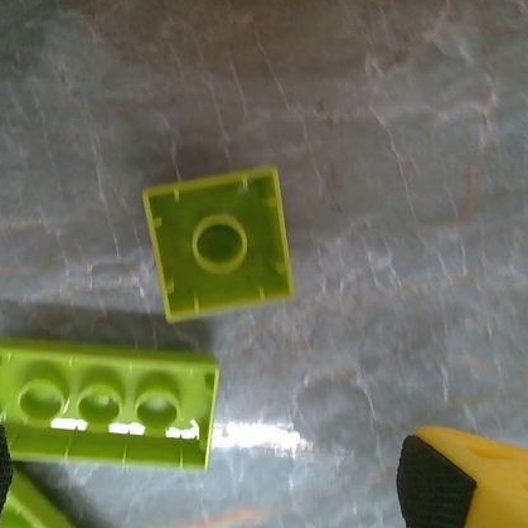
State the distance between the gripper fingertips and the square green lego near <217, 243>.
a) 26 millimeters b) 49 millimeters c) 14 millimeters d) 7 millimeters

b

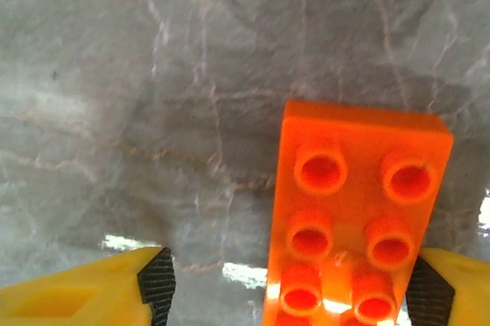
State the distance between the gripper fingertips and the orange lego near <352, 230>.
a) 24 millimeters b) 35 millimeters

a

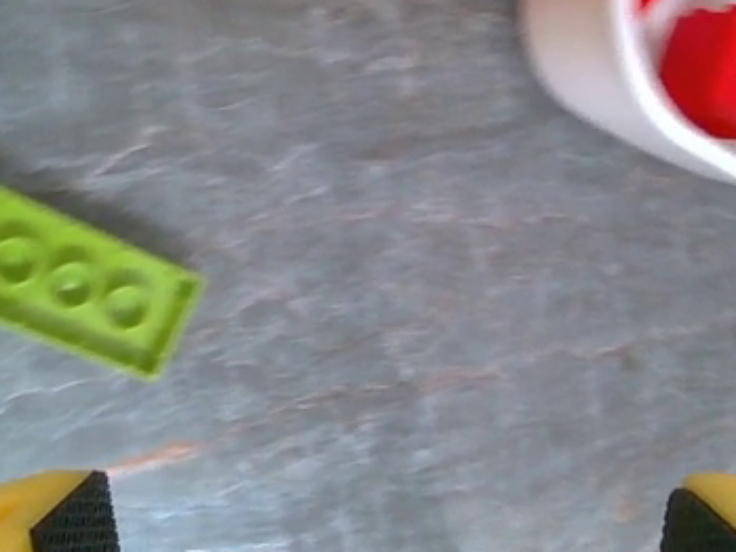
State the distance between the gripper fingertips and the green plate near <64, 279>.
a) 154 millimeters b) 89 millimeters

a

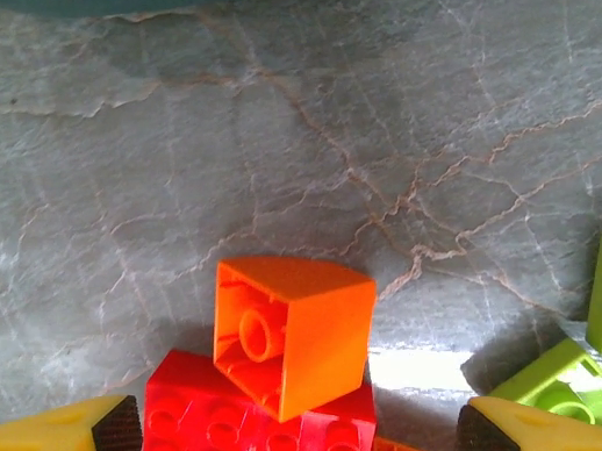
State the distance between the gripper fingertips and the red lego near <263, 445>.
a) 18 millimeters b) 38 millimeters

b

